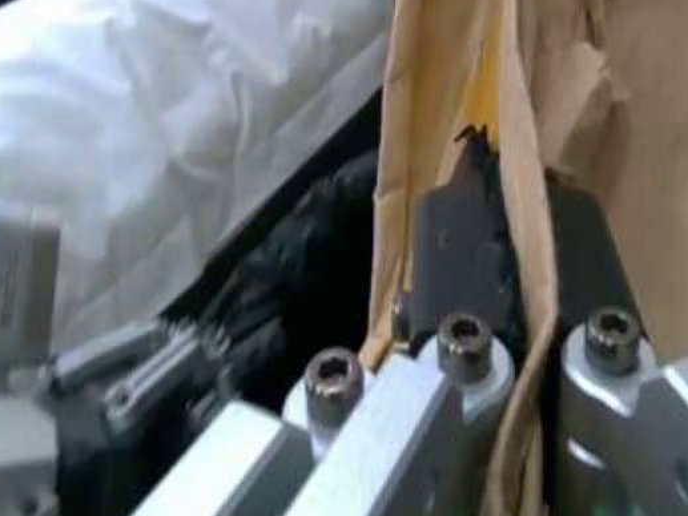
As the crow flies, the paper scrap located at <596, 81> to the spot at <572, 105> is 0.8 cm.
A straight line from the spot at <249, 298> to the spot at <76, 482> would be 9.6 cm long.
The actual distance between the spot at <117, 245> and the spot at <202, 111> is close to 12.3 cm.
Seen from the camera, the spot at <572, 105> lies at a depth of 13.8 cm.
Compared with the spot at <17, 486>, the spot at <117, 245> is farther from the lens by 35.4 cm.
From the lens, the paper scrap located at <596, 81> is about 13.9 cm away.
In the depth comparison of the spot at <141, 200> and the spot at <76, 482>, the closer one is the spot at <76, 482>.
